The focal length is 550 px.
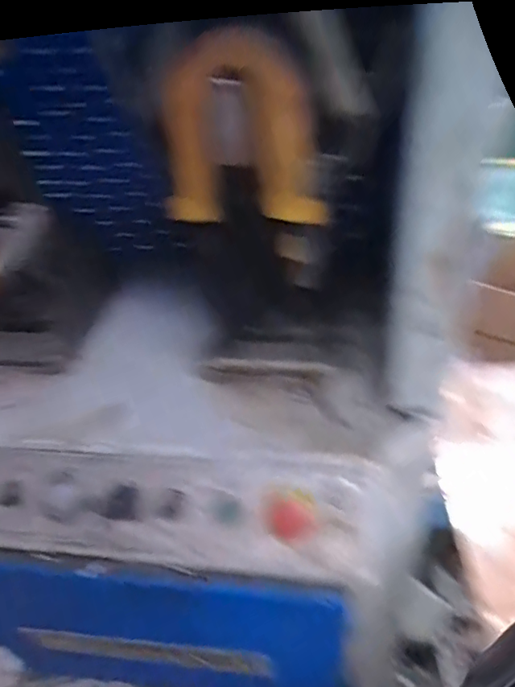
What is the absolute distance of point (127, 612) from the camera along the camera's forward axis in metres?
0.710

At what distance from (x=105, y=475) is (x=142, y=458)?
0.046 metres

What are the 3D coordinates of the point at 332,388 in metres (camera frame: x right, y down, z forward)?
(0.090, 0.055, 0.658)

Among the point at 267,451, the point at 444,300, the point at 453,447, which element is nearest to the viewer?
the point at 444,300

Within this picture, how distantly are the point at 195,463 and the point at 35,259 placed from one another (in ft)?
1.017

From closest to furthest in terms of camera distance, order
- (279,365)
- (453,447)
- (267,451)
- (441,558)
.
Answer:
(267,451)
(279,365)
(453,447)
(441,558)

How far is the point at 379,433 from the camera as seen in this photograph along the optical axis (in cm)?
63.5

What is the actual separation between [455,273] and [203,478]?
0.349 meters

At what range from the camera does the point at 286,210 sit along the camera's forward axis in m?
0.540

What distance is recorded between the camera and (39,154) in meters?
0.909

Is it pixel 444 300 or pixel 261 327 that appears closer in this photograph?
pixel 444 300

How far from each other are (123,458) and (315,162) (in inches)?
15.24

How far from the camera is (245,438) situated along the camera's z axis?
0.647 m

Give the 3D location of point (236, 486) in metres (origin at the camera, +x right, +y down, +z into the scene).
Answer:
(-0.024, 0.159, 0.611)

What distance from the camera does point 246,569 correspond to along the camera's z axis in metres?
0.612

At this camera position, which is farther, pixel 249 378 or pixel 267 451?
pixel 249 378

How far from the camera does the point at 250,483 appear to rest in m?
0.613

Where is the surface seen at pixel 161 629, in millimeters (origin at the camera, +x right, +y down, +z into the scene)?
(-130, 388, 742)

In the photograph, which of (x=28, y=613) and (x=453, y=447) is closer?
(x=28, y=613)

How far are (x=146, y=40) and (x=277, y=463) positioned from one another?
0.472 metres

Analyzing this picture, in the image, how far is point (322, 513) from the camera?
0.588 m

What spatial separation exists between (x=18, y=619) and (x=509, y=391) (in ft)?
2.646

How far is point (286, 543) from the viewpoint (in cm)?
59.9
